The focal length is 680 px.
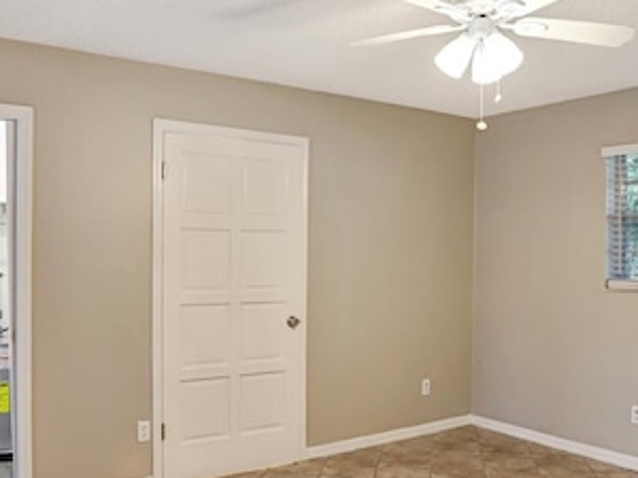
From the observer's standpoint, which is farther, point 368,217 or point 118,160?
point 368,217

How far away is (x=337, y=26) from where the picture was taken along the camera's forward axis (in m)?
3.24

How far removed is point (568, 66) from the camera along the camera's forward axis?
3.89 m

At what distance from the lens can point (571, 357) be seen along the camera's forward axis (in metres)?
4.69

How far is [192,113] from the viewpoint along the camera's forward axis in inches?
160

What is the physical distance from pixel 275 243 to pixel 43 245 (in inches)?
55.9

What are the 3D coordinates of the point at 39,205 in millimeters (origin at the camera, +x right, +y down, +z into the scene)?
(-1461, -178, 3573)

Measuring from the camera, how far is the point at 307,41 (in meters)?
3.47

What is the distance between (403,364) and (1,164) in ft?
11.1

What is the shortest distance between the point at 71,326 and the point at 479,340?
3.12m

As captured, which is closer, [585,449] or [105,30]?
[105,30]

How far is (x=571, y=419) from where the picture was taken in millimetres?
4680

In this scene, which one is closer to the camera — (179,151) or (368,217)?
(179,151)

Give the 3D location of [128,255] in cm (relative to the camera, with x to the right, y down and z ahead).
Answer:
(-107, 10, 385)

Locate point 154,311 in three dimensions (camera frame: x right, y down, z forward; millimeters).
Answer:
(-950, 417, 3928)

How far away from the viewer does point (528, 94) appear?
181 inches

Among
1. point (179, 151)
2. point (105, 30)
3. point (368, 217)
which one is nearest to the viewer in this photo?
point (105, 30)

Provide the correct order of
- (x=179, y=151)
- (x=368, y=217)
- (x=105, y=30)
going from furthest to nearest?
(x=368, y=217) → (x=179, y=151) → (x=105, y=30)

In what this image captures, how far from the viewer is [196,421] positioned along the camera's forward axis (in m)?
4.10

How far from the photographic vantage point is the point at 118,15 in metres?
3.13

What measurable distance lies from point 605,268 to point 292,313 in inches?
83.1

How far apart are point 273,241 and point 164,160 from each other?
876mm

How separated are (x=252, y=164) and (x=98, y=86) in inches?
40.3
